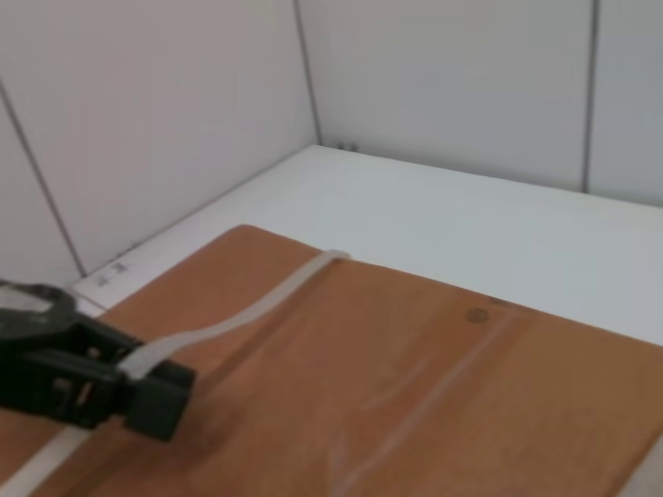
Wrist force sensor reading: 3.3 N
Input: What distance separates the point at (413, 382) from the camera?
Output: Roughly 50.5cm from the viewpoint.
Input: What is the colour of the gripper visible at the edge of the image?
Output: Black
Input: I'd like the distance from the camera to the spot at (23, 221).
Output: The camera is 66.0cm from the spot at (23, 221).
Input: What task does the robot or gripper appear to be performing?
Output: It appears to be handling a pale, flexible strip over a flat surface.
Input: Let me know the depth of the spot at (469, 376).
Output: 49.9cm.
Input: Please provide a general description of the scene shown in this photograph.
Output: A black gripper at the left edge meets a pale, flexible strip that runs across a brown, flat surface with a rounded corner. The brown surface bears a small dark round mark and some faint light streaks. Behind it are a white surface and pale walls divided by dark vertical lines.
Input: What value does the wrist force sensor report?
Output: 3.3 N
